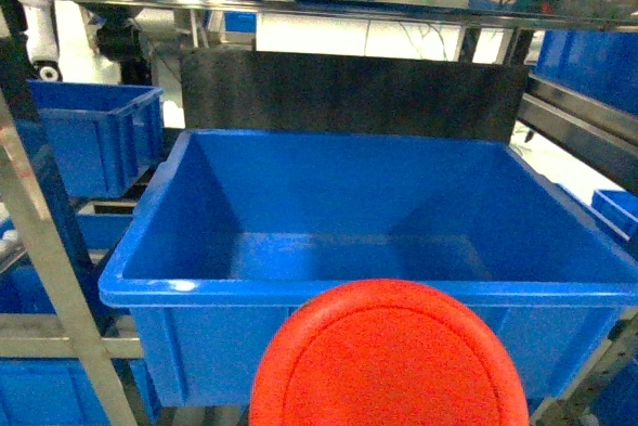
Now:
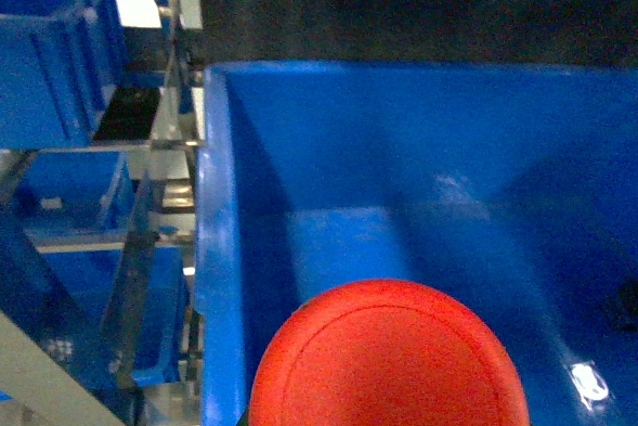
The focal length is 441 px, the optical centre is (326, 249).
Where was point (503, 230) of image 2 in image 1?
[396, 253]
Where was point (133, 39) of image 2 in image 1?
[170, 135]
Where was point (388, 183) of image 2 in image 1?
[310, 215]
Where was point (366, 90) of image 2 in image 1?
[282, 147]
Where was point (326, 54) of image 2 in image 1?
[258, 126]
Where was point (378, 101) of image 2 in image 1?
[291, 154]
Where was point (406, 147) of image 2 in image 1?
[318, 188]
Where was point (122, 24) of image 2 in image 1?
[164, 125]
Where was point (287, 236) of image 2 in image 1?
[234, 246]
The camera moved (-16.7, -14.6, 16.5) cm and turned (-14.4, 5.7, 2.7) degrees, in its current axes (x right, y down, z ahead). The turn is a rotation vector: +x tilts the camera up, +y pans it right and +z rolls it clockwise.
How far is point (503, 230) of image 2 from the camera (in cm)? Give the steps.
Same point in image 1: (396, 253)
Lens distortion: small
Without the rotation = (396, 253) rotated by (14.4, -5.7, -2.7) degrees = (350, 138)
Parallax in x = 350 - 503 = -153 px
Pixels from centre = 350 - 326 = 24 px
Depth = (focal length × move right - pixels from centre × move ahead) / parallax = (441 × (-16.7) - 24 × 16.5) / (-153) = (-7364.7 - 396) / (-153) = -7760.7 / (-153) = 50.7 cm
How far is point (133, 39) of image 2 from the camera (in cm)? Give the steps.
Same point in image 1: (170, 135)
Lens distortion: small
Without the rotation = (170, 135) rotated by (14.4, -5.7, -2.7) degrees = (90, 7)
Parallax in x = 90 - 133 = -43 px
Pixels from centre = 90 - 326 = -236 px
Depth = (focal length × move right - pixels from centre × move ahead) / parallax = (441 × (-16.7) - (-236) × 16.5) / (-43) = (-7364.7 - (-3894)) / (-43) = -3470.7 / (-43) = 80.7 cm
